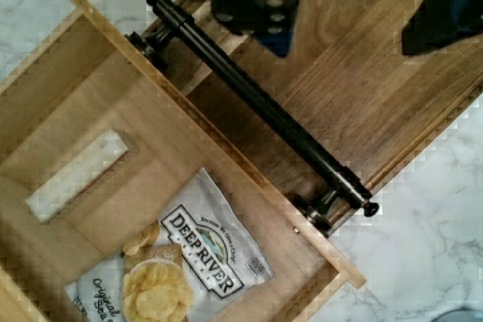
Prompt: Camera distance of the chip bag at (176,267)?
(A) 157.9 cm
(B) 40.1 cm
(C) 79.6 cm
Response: B

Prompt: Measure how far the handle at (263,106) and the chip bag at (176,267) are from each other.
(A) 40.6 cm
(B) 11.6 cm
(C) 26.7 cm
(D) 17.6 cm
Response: D

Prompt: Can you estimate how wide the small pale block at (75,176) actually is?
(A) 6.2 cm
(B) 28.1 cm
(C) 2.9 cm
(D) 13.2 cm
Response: C

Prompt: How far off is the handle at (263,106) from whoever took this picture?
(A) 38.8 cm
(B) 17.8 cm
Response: A

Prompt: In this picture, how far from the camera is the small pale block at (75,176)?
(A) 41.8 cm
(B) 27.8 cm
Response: A

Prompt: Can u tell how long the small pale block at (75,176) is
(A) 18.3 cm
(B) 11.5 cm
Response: B

